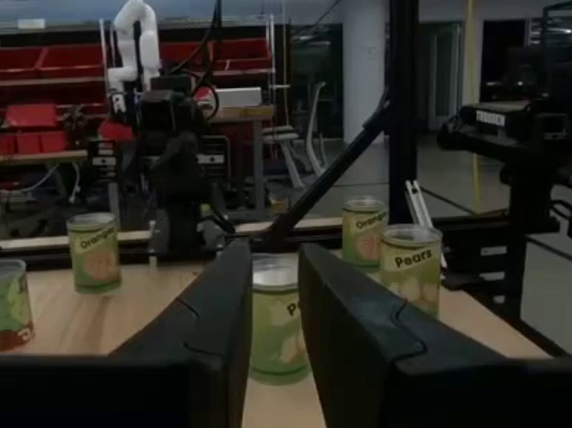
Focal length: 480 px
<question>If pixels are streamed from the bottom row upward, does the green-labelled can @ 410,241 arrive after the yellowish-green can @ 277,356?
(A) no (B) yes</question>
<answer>B</answer>
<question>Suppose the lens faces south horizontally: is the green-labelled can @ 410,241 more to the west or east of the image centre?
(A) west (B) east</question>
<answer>A</answer>
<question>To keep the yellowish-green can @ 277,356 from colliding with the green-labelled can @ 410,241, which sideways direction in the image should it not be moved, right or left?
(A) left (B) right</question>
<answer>B</answer>
